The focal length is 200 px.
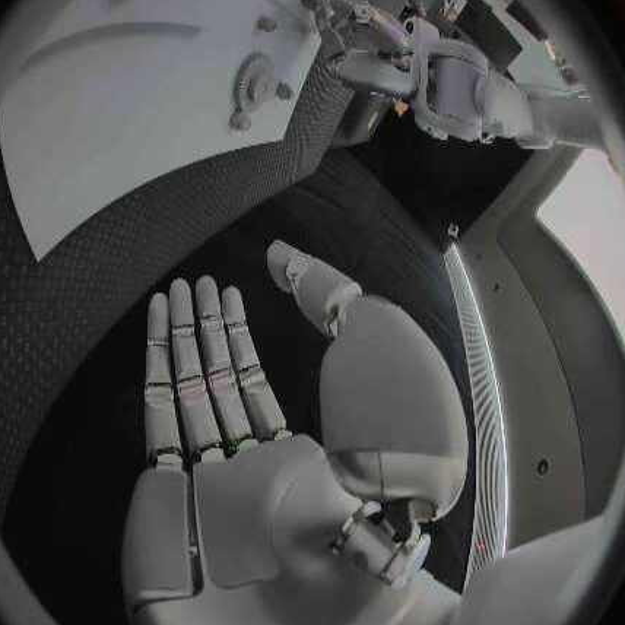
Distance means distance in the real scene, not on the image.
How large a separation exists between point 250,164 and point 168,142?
16.5 centimetres

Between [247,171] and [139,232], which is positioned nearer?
[139,232]

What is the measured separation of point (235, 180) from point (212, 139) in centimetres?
9.3

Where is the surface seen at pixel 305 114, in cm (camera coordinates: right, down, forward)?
(-0.5, -31.8, 32.4)

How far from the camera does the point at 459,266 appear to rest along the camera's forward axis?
2.61 metres

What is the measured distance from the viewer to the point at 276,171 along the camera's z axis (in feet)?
1.21

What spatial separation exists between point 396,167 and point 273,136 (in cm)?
243.9

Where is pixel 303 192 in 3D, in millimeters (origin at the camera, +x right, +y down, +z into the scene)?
(-47, -582, 1115)

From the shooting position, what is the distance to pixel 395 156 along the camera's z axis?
203.3 centimetres

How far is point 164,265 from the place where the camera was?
206mm

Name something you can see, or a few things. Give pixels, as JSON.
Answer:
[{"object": "gear", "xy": [256, 81]}]

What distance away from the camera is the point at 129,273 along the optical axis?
15.4 cm

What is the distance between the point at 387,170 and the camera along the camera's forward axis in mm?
2107

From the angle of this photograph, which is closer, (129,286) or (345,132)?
(129,286)

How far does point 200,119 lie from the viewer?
13.7 cm

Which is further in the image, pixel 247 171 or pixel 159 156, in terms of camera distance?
pixel 247 171

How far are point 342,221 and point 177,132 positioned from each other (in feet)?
4.03

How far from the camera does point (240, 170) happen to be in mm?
256
